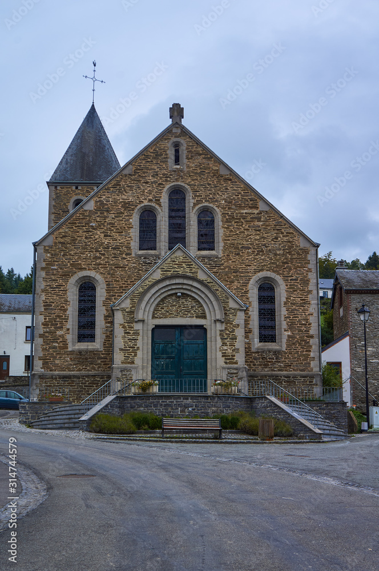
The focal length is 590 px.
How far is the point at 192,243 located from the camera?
25.3m

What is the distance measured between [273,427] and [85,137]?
916 inches

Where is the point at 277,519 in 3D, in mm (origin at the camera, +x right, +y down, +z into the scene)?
(1031, 2732, 6934)

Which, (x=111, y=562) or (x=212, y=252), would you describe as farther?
(x=212, y=252)

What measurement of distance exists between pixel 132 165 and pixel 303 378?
11.6 meters

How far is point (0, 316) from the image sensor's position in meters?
46.3

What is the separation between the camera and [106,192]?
25.5 meters

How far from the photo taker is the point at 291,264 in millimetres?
25109

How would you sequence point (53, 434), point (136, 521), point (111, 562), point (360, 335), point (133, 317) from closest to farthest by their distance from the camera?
point (111, 562) → point (136, 521) → point (53, 434) → point (133, 317) → point (360, 335)

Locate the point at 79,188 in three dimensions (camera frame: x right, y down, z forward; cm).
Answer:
(-602, -530, 3250)

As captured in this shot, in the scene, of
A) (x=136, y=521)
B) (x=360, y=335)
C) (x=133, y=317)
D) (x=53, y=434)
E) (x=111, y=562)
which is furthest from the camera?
(x=360, y=335)

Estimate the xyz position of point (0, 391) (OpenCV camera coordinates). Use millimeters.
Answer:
(-10227, 5740, 32156)

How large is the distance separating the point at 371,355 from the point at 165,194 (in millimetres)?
14721

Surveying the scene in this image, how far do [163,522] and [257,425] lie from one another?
12.2m

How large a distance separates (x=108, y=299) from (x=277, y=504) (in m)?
17.6

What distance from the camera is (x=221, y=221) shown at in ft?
83.1

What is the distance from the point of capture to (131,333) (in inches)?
881

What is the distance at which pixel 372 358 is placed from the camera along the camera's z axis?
32.0 m

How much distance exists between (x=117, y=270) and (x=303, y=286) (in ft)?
25.8

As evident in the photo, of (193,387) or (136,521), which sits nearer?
(136,521)

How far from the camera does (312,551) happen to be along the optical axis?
18.7ft

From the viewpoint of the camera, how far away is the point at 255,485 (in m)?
9.27

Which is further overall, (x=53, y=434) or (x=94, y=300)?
(x=94, y=300)
